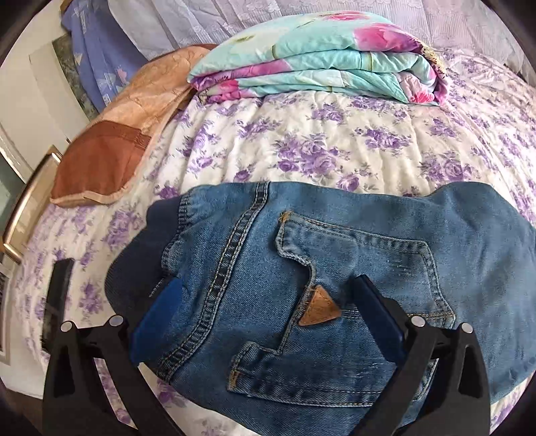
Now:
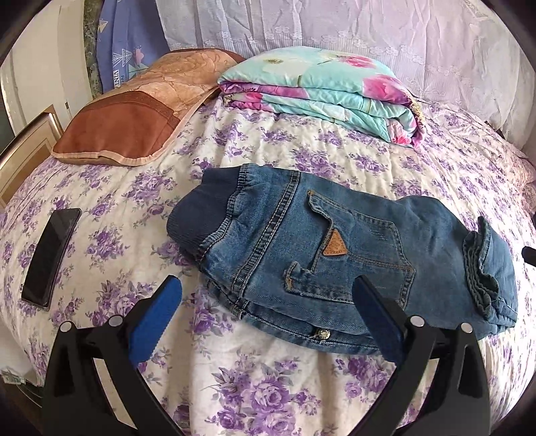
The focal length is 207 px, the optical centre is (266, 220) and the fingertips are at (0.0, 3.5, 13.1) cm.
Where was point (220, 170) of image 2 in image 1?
[165, 204]
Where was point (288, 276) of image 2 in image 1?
[235, 367]
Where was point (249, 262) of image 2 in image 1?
[190, 339]
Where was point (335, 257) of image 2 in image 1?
[321, 325]
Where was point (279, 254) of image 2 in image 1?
[229, 329]
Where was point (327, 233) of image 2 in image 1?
[305, 293]
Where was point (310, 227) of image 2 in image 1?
[276, 284]
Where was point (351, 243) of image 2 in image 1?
[351, 298]
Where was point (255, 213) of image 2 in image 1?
[190, 273]
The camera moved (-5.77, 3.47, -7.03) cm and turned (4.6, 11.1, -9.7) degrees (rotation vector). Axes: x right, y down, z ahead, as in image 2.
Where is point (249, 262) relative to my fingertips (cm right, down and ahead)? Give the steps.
In image 1: (190, 339)
Lens distortion: too large to triangulate
Depth ≈ 14.3 cm
Right of the camera = (x − centre x) × depth ÷ focal length = (249 − 266) × 14.3 ÷ 207 = -1.2 cm
Down from the camera = (y − centre y) × depth ÷ focal length = (262 − 220) × 14.3 ÷ 207 = 2.9 cm
Offset = (right, down, depth) − fingertips = (-1.2, 2.9, 14.3) − (0.0, 3.5, 13.1) = (-1.2, -0.6, 1.2) cm
Between the fingers? maybe
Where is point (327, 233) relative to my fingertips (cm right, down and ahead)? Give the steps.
In image 1: (305, 293)
Lens distortion: small
Corrected for the turn = (305, 293) rotated by (-4.6, -11.1, 9.7) degrees = (251, 314)
Shift in y = 314 − 233 = 81 px
Pixels from centre = 314 − 220 = 94 px
Depth = (focal length × move down − pixels from centre × move ahead) ÷ shift = (207 × 3.47 − 94 × (-7.03)) ÷ 81 = (718.29 − (-660.82)) ÷ 81 = 1379.11 ÷ 81 = 17.0 cm
Right of the camera ≈ 5.2 cm
Down from the camera ≈ 1.1 cm
Offset = (right, down, depth) − fingertips = (5.2, 1.1, 17.0) − (0.0, 3.5, 13.1) = (5.2, -2.4, 3.9) cm
Between the fingers? no
